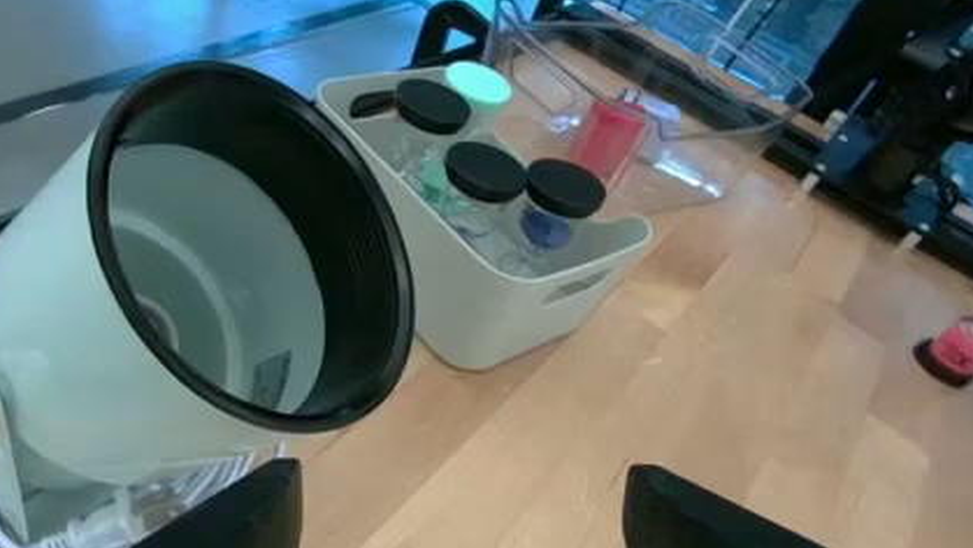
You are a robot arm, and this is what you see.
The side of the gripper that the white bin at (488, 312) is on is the right.
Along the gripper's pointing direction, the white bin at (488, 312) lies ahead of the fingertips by 28.7 centimeters.
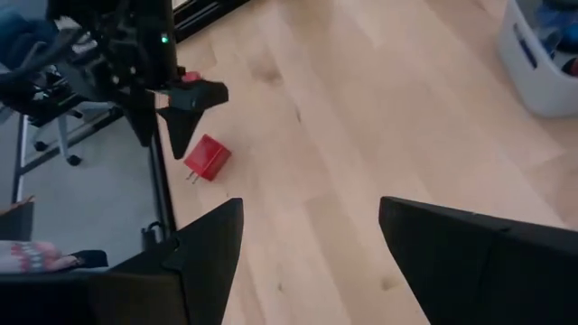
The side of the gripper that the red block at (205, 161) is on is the left.
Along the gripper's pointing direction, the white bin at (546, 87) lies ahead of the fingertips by 19.9 centimeters.
